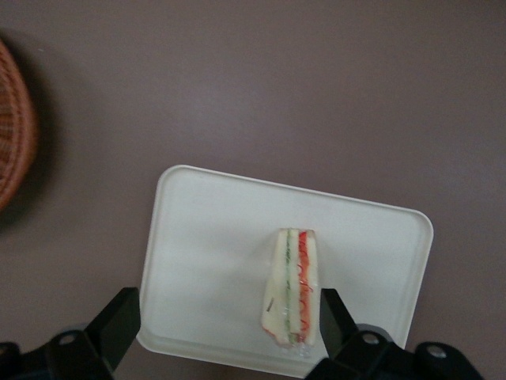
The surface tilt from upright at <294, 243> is 70°.
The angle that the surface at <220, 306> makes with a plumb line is 90°.
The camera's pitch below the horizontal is 86°.
